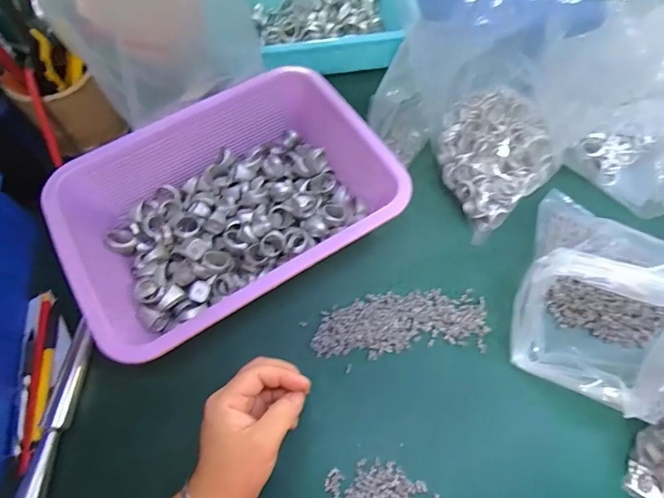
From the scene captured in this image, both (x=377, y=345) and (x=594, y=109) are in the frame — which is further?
(x=594, y=109)

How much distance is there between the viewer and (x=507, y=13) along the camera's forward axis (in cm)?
50.1

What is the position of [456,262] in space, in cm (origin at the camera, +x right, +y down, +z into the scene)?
(13.4, 1.4, 44.7)

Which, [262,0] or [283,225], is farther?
[262,0]

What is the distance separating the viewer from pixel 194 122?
47.0 cm

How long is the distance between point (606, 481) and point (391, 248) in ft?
0.921

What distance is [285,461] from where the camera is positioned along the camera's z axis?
0.368 meters

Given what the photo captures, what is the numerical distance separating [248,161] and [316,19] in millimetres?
253

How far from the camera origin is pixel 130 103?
409 millimetres

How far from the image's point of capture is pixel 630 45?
52.3cm

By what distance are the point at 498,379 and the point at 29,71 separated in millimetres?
541

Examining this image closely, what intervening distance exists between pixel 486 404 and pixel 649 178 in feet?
1.040

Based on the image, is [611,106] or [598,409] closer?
[598,409]

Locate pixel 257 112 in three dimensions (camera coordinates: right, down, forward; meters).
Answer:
(-0.085, -0.155, 0.473)

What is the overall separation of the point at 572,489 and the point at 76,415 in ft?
1.499

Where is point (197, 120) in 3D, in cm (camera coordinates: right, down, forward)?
(-15.1, -14.4, 46.9)

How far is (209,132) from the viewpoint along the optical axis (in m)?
0.474

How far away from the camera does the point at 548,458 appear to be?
0.379m

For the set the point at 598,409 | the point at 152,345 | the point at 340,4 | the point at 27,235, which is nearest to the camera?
the point at 152,345

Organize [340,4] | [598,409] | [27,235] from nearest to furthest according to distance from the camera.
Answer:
[598,409] < [27,235] < [340,4]

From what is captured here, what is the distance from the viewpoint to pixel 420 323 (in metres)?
0.413

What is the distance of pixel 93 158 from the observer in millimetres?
448

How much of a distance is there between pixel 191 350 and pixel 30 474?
0.160 m
